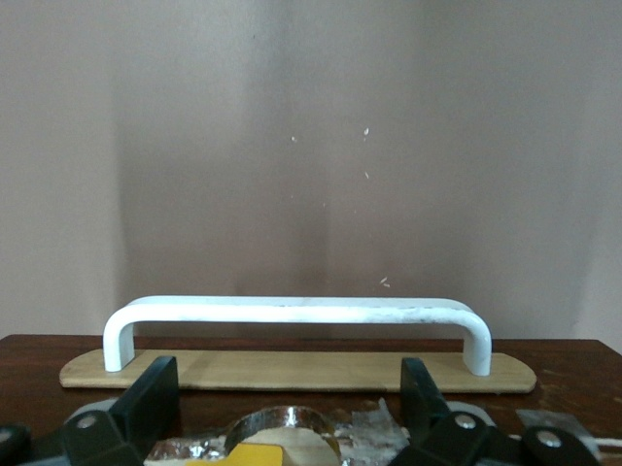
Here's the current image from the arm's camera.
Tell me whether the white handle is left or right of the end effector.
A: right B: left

B: left

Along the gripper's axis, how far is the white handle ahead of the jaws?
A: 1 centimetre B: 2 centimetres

B: 2 centimetres

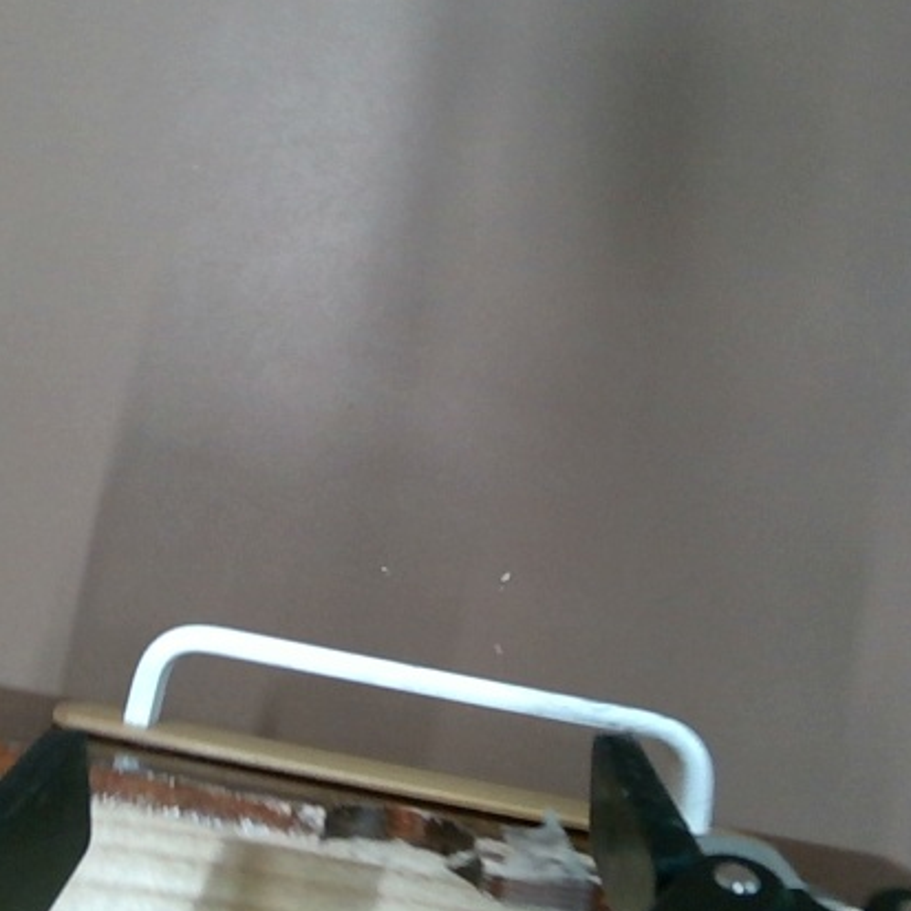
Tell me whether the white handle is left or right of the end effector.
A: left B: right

B: right

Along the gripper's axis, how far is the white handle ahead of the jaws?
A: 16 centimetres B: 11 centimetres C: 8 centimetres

B: 11 centimetres

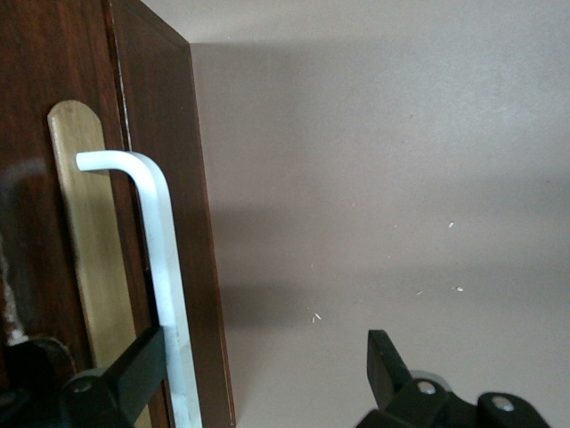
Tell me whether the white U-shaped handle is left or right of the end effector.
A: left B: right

A: left

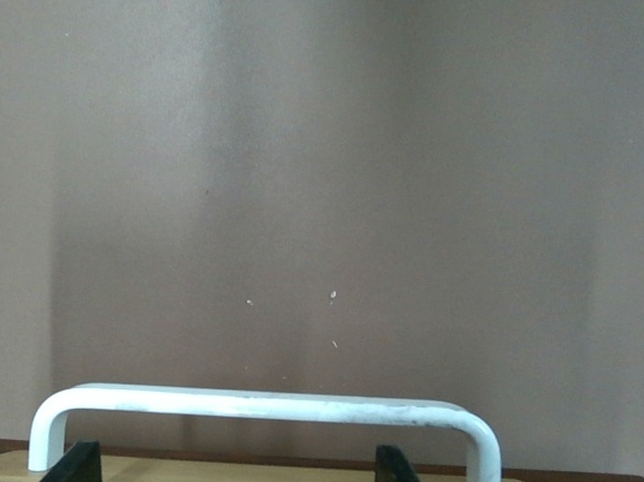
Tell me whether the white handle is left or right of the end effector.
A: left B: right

A: left

